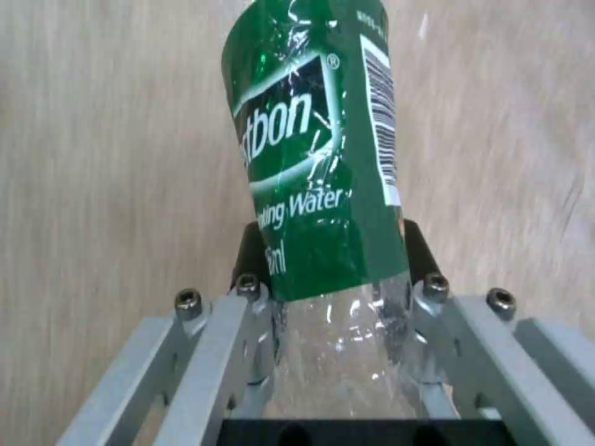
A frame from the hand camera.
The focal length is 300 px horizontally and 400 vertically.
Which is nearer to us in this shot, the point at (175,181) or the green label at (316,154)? The green label at (316,154).
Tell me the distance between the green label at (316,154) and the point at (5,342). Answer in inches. 6.1in.
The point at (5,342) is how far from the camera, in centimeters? 13.4cm.
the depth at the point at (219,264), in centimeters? 17.4cm.
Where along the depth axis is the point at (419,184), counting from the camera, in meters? 0.247m.
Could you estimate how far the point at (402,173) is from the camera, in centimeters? 24.3cm.
